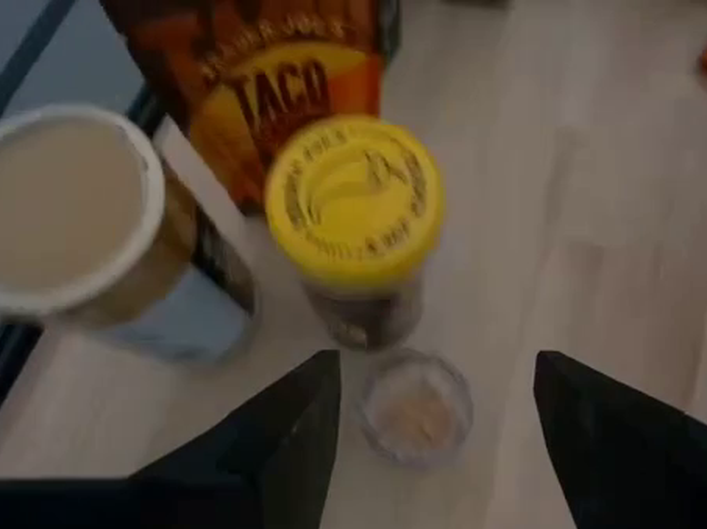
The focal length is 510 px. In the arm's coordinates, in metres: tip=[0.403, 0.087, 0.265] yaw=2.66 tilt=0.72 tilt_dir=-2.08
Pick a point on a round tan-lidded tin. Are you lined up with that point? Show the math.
Round tan-lidded tin: pixel (47, 203)
Spot straight below the gripper: (400, 447)
Gap right in the image ≈ -0.100 m
Gap up in the image ≈ 0.045 m
Image right, in the arm's axes = (cos(yaw), sin(yaw)) = (cos(2.66), sin(2.66)) = (-0.886, 0.463)
Image up, in the arm's axes = (-sin(yaw), cos(yaw)) = (-0.463, -0.886)
Move = gap right × image right + gap up × image up = -0.100 × (-0.886, 0.463) + 0.045 × (-0.463, -0.886) = (0.068, -0.086) m
Goal = tip + move = (0.403, 0.087) + (0.068, -0.086) = (0.471, 0.001) m
Distance to move = √(0.068² + (-0.086)²) = 0.110 m
Lined up (within 0.02 m)? 0.110 ≥ 0.02, so no
